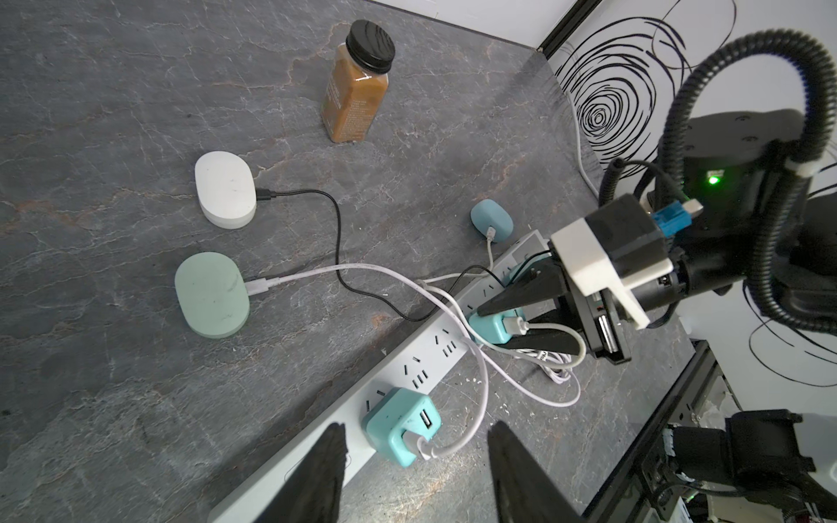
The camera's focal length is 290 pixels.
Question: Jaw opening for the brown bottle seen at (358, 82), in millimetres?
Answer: 54 millimetres

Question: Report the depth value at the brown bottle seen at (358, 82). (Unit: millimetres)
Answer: 268 millimetres

